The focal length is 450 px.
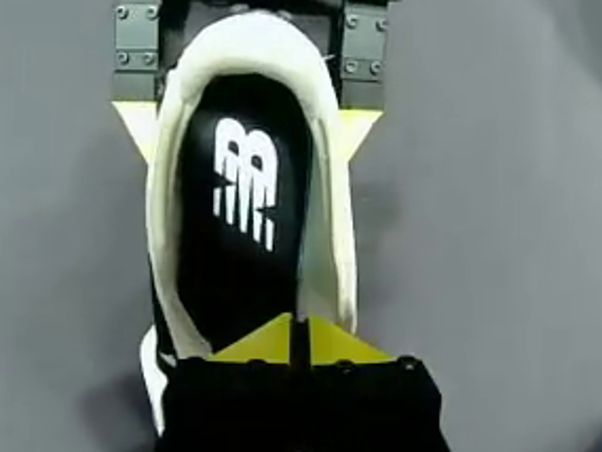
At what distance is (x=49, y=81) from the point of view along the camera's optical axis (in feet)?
0.710

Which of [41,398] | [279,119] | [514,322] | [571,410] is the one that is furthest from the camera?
[571,410]

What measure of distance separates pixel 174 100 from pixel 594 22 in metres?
0.311

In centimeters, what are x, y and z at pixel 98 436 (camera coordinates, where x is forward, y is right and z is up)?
(25.6, -13.5, -14.6)

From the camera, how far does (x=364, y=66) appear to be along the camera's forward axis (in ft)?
0.614

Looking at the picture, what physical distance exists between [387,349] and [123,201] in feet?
0.592

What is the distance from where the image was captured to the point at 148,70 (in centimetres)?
17.8

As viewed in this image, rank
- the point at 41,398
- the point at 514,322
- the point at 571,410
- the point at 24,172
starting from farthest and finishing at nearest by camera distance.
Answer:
1. the point at 571,410
2. the point at 514,322
3. the point at 41,398
4. the point at 24,172

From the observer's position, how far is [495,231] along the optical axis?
272 mm

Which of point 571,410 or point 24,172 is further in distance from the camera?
point 571,410

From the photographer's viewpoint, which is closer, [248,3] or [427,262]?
[248,3]

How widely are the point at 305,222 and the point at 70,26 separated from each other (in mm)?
173

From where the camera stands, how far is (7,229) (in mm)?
226

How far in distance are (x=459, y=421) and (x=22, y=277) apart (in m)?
0.308

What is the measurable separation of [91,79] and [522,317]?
318 mm

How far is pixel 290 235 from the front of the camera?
0.210m

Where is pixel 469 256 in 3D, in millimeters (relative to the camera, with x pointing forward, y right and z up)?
(272, 107, -22)

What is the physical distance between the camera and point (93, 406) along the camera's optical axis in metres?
0.252

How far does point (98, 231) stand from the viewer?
0.771 feet

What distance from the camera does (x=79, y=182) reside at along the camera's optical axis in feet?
0.751

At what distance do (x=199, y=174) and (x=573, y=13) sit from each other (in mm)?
284

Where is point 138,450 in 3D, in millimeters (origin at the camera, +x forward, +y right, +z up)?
(261, -109, -155)

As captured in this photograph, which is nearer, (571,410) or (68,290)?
(68,290)
